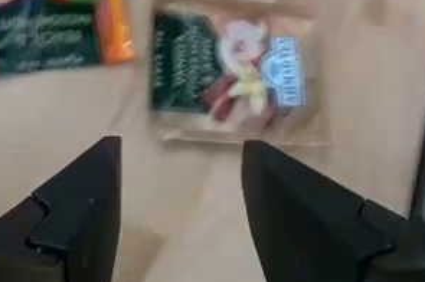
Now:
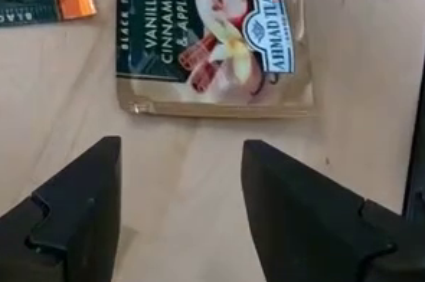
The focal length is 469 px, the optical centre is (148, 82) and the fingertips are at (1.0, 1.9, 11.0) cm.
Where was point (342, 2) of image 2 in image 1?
[352, 41]
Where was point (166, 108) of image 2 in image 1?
[192, 135]
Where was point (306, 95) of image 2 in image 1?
[314, 125]
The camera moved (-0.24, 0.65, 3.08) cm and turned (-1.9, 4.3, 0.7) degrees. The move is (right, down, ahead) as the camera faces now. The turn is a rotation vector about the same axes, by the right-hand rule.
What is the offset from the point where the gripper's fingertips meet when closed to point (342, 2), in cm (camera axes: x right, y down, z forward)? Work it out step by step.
Same point in image 1: (352, 41)
Lens distortion: small
With the camera's turn undone = (352, 41) rotated by (1.9, -4.3, -0.7) degrees = (311, 24)
Shift in x = 311 − 342 = -31 px
Pixels from centre = 311 − 148 = 163 px
Depth = (focal length × move right − pixels from centre × move ahead) / shift = (469 × (-0.24) − 163 × 3.08) / (-31) = (-112.56 − 502.04) / (-31) = -614.6 / (-31) = 19.8 cm
Right of the camera = (x − centre x) × depth / focal length = (342 − 148) × 19.8 / 469 = 8.2 cm
Down from the camera = (y − centre y) × depth / focal length = (2 − 82) × 19.8 / 469 = -3.4 cm
Offset = (right, down, depth) − fingertips = (8.2, -3.4, 19.8) − (1.0, 1.9, 11.0) = (7.2, -5.3, 8.8) cm
Between the fingers? no
